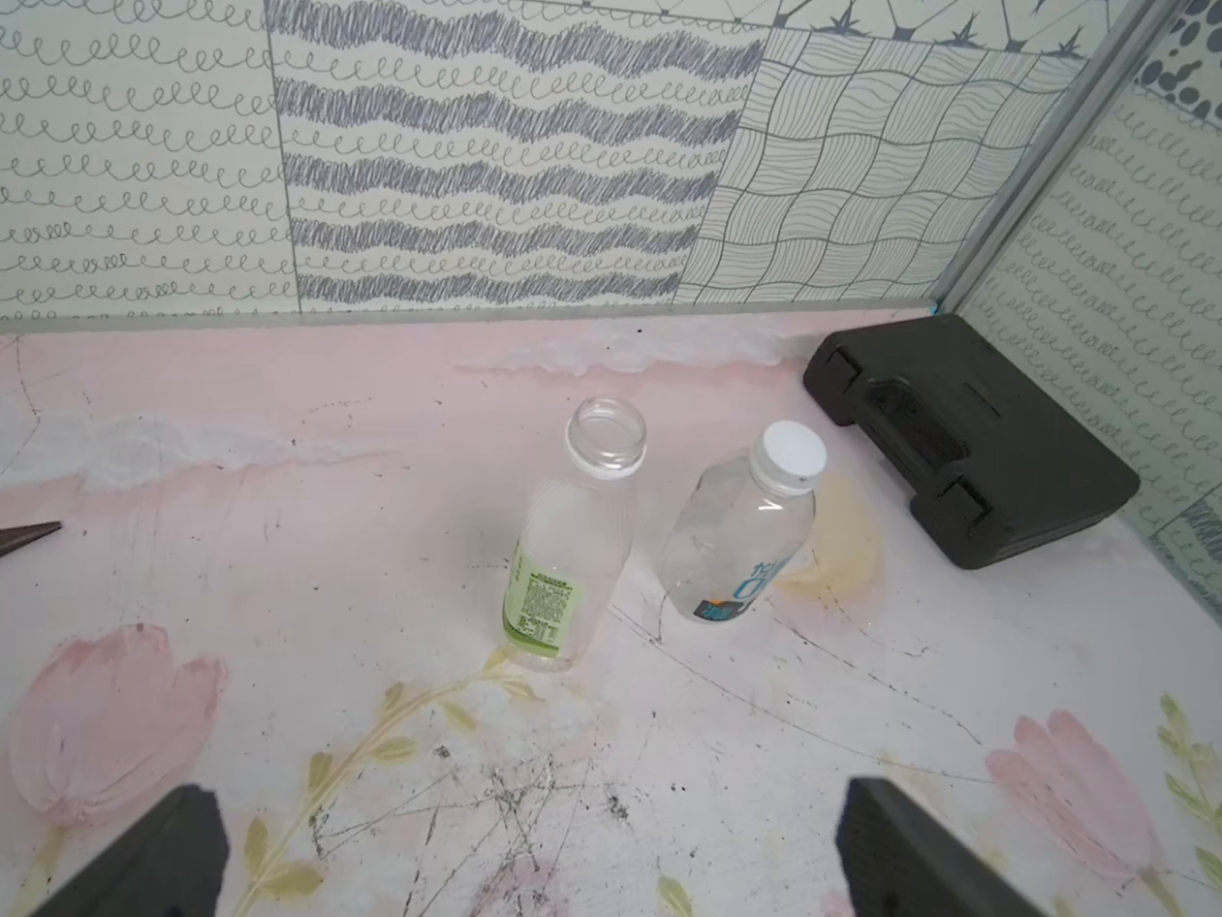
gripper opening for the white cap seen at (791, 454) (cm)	4
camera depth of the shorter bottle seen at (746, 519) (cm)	41
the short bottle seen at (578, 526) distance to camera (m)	0.33
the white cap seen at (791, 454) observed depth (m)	0.38
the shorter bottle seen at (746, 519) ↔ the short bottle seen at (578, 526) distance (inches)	5
